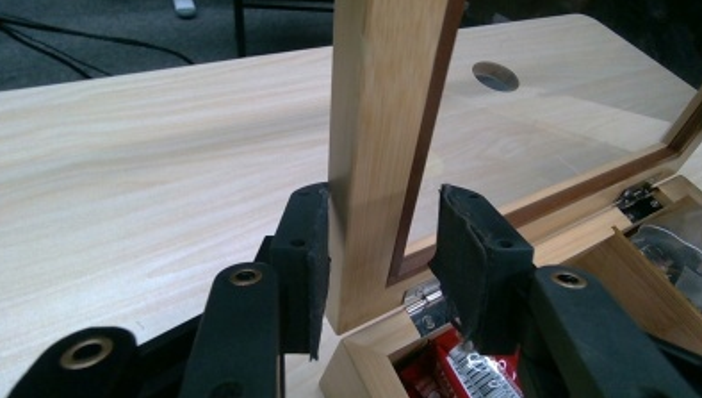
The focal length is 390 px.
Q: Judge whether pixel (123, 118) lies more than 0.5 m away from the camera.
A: no
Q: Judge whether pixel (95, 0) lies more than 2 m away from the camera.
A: no
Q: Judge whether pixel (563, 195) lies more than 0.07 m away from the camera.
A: yes
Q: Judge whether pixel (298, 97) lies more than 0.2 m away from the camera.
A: yes
